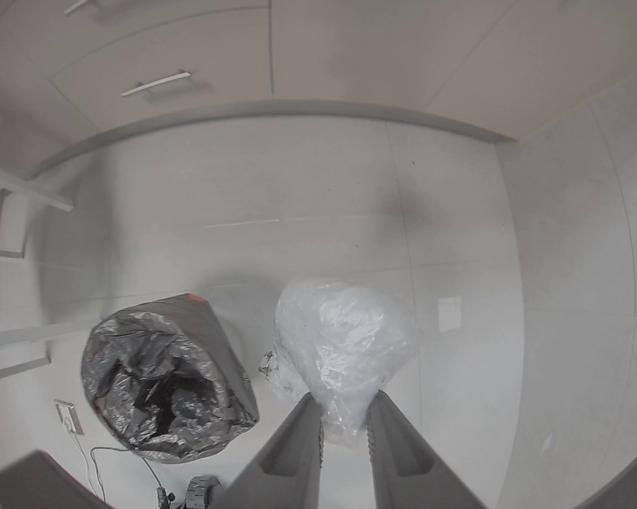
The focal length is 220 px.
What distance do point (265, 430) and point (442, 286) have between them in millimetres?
616

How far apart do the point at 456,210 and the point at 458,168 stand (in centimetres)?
15.7

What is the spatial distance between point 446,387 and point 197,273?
754 millimetres

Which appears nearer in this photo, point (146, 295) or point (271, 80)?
point (271, 80)

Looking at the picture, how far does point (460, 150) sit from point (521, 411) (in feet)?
3.38

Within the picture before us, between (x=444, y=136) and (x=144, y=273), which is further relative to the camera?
(x=444, y=136)

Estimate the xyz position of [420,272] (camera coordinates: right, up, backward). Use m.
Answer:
(0.277, -0.046, -0.567)

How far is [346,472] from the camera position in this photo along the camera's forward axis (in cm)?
45.7

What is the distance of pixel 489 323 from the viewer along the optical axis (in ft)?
1.89

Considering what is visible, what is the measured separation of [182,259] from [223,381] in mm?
357

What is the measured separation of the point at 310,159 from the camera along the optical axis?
0.57 meters

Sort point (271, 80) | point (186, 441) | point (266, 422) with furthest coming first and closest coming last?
point (266, 422) → point (271, 80) → point (186, 441)

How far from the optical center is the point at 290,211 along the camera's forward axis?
1.793 ft

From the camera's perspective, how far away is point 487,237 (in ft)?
2.02

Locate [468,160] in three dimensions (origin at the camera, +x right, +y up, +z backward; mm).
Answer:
(510, 339, -647)

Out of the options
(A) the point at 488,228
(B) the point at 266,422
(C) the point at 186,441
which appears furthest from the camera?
(A) the point at 488,228

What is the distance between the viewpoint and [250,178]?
54.7 cm

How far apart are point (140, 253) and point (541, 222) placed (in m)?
1.17

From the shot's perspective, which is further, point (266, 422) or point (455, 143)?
point (455, 143)

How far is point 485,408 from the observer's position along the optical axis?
53.5 cm

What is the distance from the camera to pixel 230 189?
0.54 metres

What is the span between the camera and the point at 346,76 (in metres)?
0.40

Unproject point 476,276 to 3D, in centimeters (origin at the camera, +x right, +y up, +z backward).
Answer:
(48.8, -6.1, -59.0)
